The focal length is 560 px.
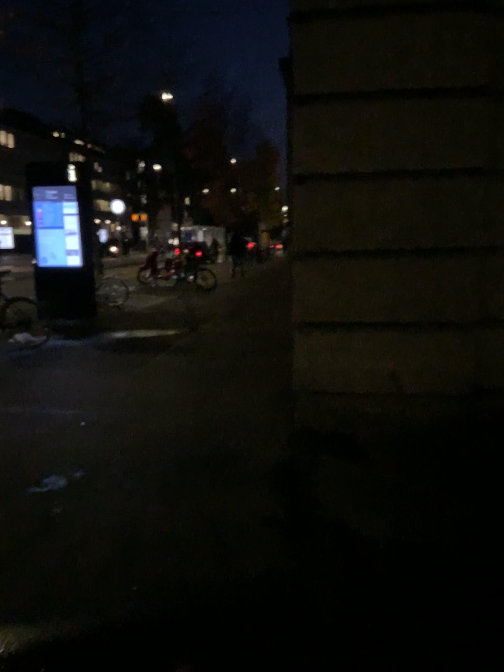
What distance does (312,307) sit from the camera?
3941mm

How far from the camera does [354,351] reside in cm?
398

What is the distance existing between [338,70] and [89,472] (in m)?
2.98

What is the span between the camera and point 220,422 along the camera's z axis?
4.33 metres

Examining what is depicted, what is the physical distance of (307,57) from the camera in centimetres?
367

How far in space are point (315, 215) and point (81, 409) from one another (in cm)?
244

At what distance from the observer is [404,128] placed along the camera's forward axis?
3668 millimetres

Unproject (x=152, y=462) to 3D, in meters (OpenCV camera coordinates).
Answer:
(-0.62, 0.84, 3.54)

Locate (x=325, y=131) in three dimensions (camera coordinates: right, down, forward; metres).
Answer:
(0.50, -1.32, 3.75)

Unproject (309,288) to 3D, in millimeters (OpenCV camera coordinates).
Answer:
(408, -276, 3906)

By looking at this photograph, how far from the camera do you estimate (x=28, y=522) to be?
2.76m

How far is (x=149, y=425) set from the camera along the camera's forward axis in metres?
4.23

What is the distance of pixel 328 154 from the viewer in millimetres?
3785

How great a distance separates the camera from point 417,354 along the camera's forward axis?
3926 mm
